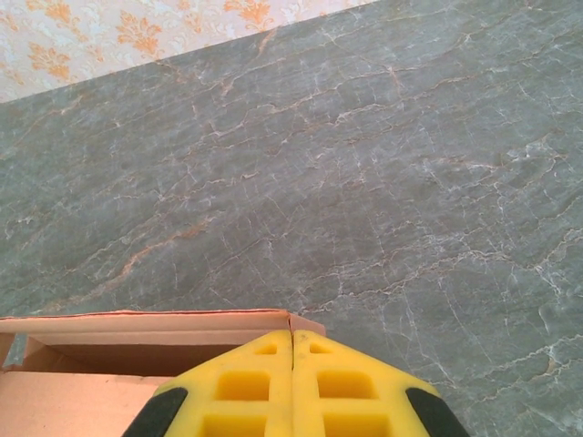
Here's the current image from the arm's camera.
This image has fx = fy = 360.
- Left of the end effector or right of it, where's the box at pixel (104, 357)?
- Left.
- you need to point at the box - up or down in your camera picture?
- Down.
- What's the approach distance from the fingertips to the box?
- About 0.046 m.
